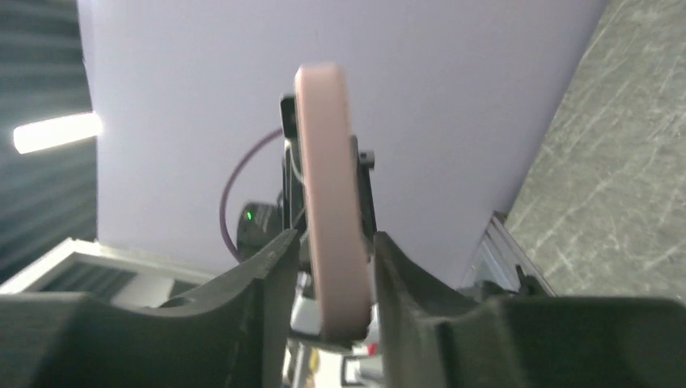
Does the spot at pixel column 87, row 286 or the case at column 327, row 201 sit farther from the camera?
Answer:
I think the spot at pixel column 87, row 286.
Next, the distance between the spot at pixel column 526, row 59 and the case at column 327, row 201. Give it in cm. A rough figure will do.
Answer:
Just about 67 centimetres.
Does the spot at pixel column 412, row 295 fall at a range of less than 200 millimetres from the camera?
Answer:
Yes
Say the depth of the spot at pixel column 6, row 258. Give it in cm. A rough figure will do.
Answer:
I'd estimate 205 centimetres.
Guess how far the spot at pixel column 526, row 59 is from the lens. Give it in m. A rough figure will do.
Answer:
That's 0.64 metres.
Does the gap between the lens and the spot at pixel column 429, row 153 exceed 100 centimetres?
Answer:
No
